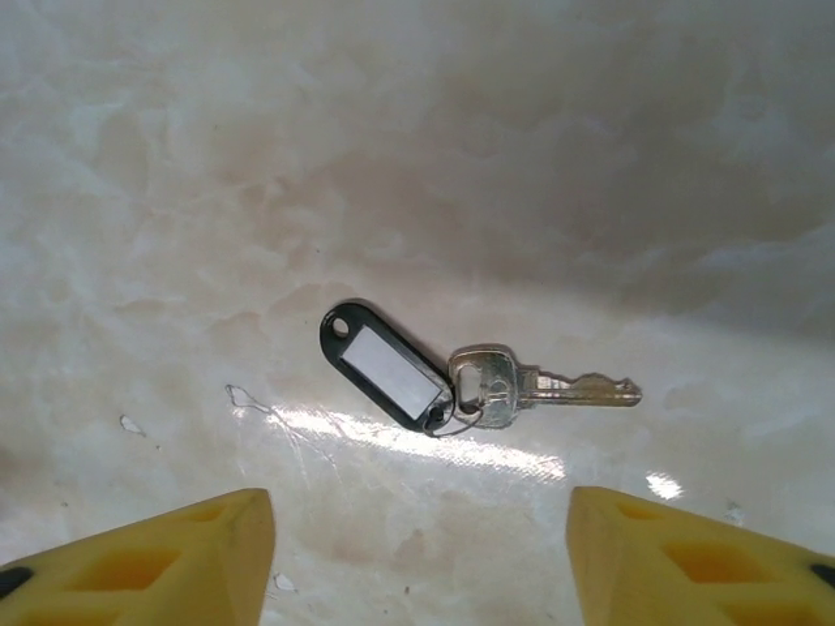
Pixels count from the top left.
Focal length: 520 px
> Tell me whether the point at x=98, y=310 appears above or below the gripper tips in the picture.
above
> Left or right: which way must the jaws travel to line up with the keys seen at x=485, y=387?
right
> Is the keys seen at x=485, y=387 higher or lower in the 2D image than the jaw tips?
higher
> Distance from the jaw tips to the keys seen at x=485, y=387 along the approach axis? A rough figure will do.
around 6 centimetres
